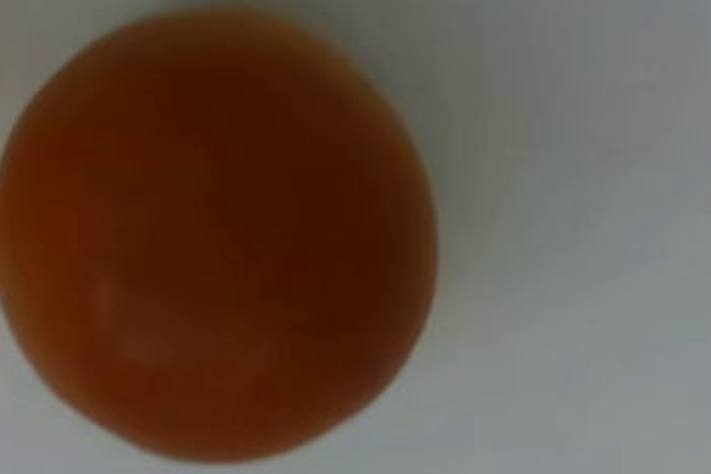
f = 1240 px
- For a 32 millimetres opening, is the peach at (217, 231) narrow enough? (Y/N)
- N.
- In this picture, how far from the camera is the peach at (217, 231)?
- Estimated at 16.3 centimetres.
